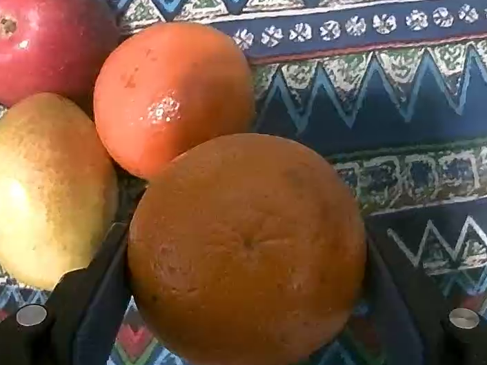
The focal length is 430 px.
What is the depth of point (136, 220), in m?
0.100
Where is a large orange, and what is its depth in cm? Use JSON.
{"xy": [248, 254], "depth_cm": 8.5}
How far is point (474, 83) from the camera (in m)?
0.178
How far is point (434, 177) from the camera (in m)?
0.172
